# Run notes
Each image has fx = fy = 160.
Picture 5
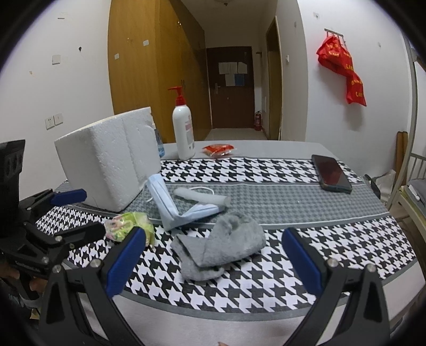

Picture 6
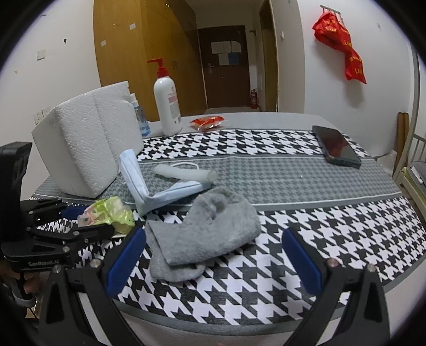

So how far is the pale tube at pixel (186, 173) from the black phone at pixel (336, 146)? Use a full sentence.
The 3D distance between the pale tube at pixel (186, 173) and the black phone at pixel (336, 146) comes to 28.1 centimetres.

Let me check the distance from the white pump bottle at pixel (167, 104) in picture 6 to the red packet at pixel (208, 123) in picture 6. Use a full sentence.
Between the white pump bottle at pixel (167, 104) in picture 6 and the red packet at pixel (208, 123) in picture 6, the distance is 10.7 centimetres.

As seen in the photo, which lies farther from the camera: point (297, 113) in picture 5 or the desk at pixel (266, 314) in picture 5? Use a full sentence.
Seen from the camera, of point (297, 113) in picture 5 and the desk at pixel (266, 314) in picture 5 the further one is point (297, 113) in picture 5.

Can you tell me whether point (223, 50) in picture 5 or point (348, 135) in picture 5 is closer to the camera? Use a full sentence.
Checking point (223, 50) in picture 5 against point (348, 135) in picture 5, the one with less depth is point (348, 135) in picture 5.

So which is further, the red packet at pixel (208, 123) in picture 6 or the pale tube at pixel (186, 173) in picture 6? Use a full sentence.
Of the red packet at pixel (208, 123) in picture 6 and the pale tube at pixel (186, 173) in picture 6, the more remote from the camera is the red packet.

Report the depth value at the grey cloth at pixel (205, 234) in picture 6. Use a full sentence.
The camera is separated from the grey cloth at pixel (205, 234) in picture 6 by 11.9 centimetres.

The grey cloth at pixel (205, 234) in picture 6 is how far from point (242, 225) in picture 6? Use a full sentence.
Measured point to point, point (242, 225) in picture 6 and the grey cloth at pixel (205, 234) in picture 6 are 3.2 centimetres apart.

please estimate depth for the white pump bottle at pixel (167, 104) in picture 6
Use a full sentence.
From where the picture was taken, the white pump bottle at pixel (167, 104) in picture 6 is about 33.2 centimetres away.

